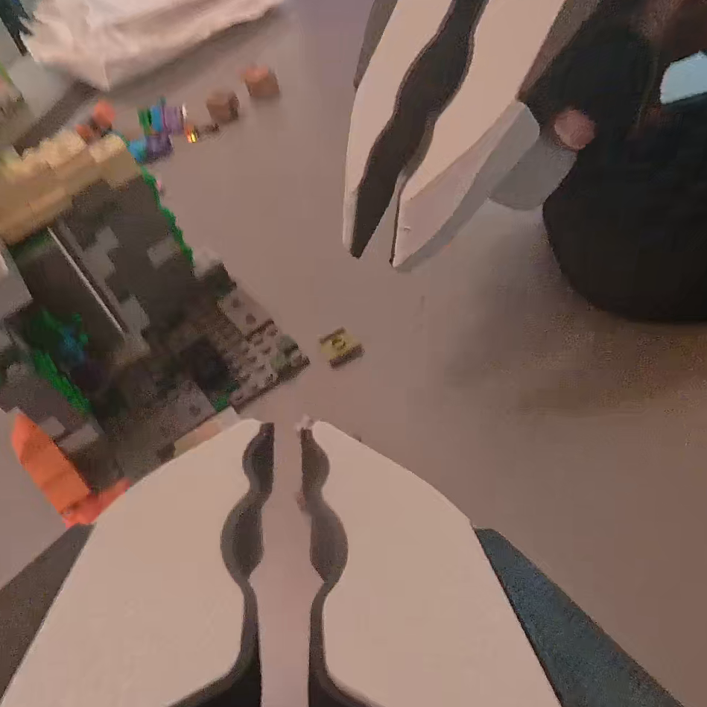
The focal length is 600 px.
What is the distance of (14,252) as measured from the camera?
0.849 ft

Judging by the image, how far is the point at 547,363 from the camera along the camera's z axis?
0.249 meters

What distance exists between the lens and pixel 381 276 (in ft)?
1.013

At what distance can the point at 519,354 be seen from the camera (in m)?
0.256

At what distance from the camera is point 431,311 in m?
0.283

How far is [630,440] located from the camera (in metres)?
0.217

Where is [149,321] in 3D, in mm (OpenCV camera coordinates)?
(-107, -15, 311)

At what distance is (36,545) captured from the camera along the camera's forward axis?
0.776ft

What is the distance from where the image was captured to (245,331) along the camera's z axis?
0.292 meters

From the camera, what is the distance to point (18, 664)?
0.202 feet
